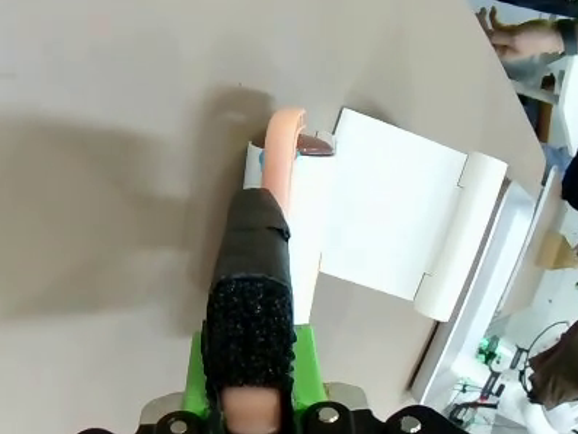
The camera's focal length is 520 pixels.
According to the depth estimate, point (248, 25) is 23.1 cm from the camera.
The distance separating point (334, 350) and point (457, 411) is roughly 202.2 cm.
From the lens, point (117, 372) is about 24.6 cm away.
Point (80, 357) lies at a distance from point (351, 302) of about 26.3 cm.
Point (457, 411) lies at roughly 218.1 cm from the camera.
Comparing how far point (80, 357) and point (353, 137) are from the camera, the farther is point (353, 137).
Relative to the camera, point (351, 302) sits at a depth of 44.0 cm.
